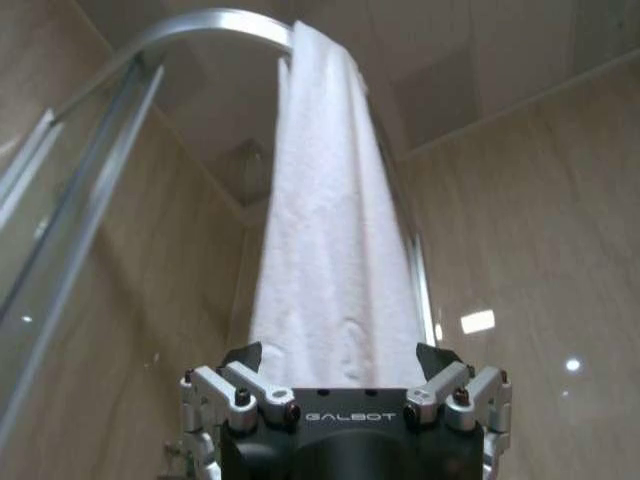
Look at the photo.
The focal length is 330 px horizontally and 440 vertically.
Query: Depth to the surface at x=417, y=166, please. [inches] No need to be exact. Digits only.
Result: 54
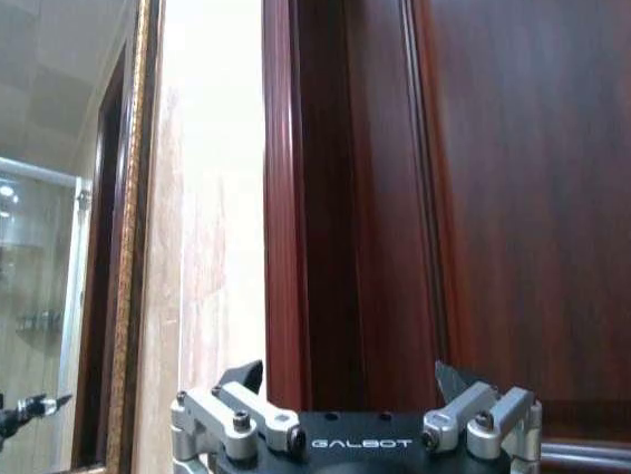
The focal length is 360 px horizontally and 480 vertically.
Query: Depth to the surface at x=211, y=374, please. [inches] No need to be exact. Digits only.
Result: 26
